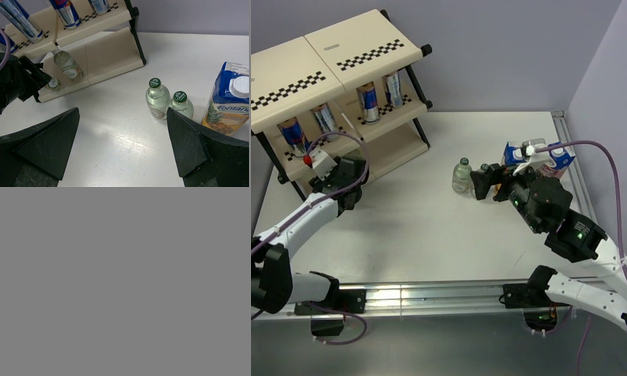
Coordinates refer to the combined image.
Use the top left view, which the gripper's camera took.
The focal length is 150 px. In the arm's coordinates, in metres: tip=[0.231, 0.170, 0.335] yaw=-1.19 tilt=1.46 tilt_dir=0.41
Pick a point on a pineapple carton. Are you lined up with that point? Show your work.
Pineapple carton: pixel (227, 105)
Spot straight below the gripper: (161, 162)
Offset right in the picture ≈ 0.140 m
Offset up in the picture ≈ 0.055 m
Picture right, in the arm's axes = (cos(yaw), sin(yaw)) = (cos(-1.19), sin(-1.19)) = (0.372, -0.928)
Picture up, in the arm's axes = (-sin(yaw), cos(yaw)) = (0.928, 0.372)
Move = offset right × picture right + offset up × picture up = 0.140 × (0.372, -0.928) + 0.055 × (0.928, 0.372) = (0.103, -0.109) m
Target = tip + move = (0.231, 0.170) + (0.103, -0.109) = (0.334, 0.061) m
Distance to move = √(0.103² + (-0.109)²) = 0.150 m
Lined up (within 0.02 m)? 0.150 ≥ 0.02, so no
